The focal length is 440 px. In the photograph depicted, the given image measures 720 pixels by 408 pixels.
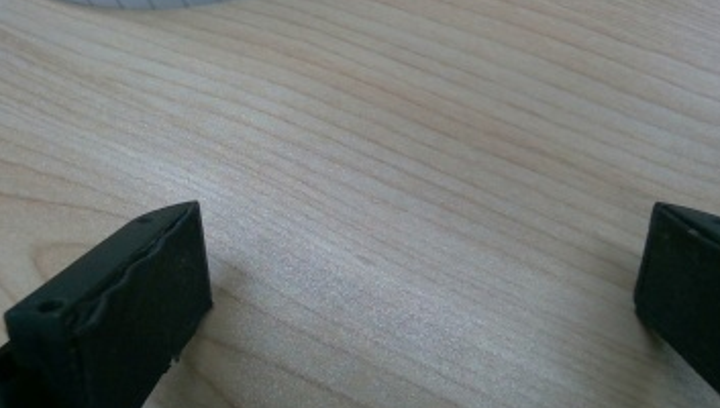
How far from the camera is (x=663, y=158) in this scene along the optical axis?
0.107 metres

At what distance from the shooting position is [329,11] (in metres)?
0.134

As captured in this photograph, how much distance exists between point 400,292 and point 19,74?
12.3cm

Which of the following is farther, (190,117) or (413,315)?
(190,117)

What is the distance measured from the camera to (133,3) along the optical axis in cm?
13.6

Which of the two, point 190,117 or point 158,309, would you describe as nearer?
point 158,309

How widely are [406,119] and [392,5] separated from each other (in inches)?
1.71

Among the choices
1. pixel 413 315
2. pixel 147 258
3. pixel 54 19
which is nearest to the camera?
pixel 147 258

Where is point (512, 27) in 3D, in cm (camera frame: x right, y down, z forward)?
(4.6, -5.3, 12.8)

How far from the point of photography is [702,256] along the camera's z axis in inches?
2.57

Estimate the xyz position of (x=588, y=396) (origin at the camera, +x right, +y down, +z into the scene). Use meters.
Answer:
(0.045, 0.038, 0.086)

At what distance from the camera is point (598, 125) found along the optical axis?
4.42 inches

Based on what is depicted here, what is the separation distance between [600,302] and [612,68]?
0.068 metres

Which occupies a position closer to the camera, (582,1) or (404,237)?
(404,237)

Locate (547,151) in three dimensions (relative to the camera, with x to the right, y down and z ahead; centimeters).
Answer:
(4.8, -1.3, 11.0)

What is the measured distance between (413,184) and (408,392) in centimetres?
4.6

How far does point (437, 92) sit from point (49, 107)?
0.105 metres

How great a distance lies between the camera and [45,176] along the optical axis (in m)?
0.113

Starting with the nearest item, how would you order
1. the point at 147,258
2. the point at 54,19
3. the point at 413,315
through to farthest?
the point at 147,258
the point at 413,315
the point at 54,19

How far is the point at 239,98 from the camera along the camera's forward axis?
0.121 meters

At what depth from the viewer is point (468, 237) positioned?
0.331 ft

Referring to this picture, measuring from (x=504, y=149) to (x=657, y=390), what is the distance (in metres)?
0.061

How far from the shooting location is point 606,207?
0.102 meters
